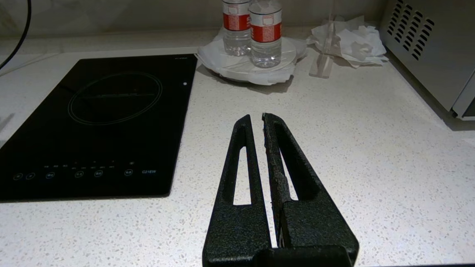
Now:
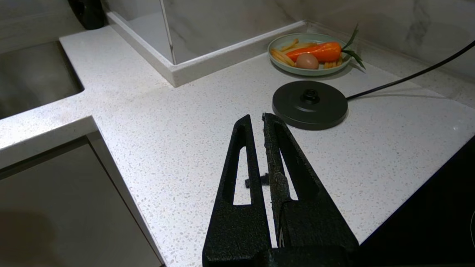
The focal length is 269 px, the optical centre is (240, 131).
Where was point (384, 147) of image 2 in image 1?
[201, 104]
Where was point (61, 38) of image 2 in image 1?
out of view
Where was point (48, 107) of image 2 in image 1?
out of view
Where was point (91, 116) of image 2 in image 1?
out of view
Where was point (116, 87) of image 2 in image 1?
out of view
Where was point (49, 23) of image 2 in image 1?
out of view
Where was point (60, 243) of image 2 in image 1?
out of view
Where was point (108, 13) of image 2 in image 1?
out of view
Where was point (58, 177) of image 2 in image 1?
out of view
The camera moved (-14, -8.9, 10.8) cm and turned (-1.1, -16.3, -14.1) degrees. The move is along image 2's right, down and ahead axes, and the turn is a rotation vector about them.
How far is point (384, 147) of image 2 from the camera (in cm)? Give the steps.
Same point in image 1: (201, 104)
Lens distortion: small
With the camera's turn undone = (201, 104) rotated by (1.1, 16.3, 14.1) degrees = (286, 99)
Shift in x = 286 - 384 = -98 px
Pixels from centre = 286 - 240 = 46 px
Depth = (focal length × move right - pixels from centre × move ahead) / shift = (269 × (-14) - 46 × 10.8) / (-98) = (-3766 - 496.8) / (-98) = -4262.8 / (-98) = 43.5 cm
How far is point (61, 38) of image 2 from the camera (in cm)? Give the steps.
Same point in image 1: out of view, so can't triangulate
Depth ≈ 81.7 cm
